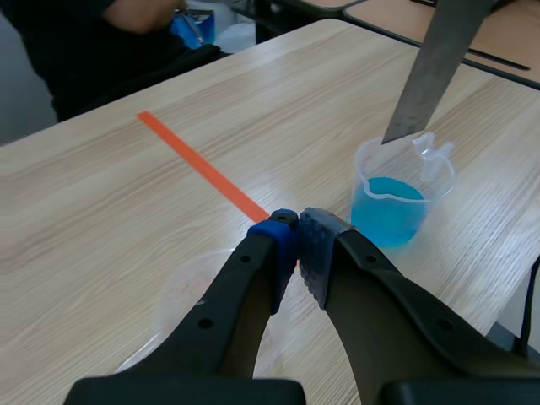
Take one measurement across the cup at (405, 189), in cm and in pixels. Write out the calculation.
Actual size ≈ 9.4 cm
Edges: (352, 195), (454, 185)
Size in pixels = √((454 - 352)² + (195 - 185)²) = 102 px
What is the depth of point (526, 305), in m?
0.325
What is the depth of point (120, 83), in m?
0.763
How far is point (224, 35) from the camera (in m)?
2.183
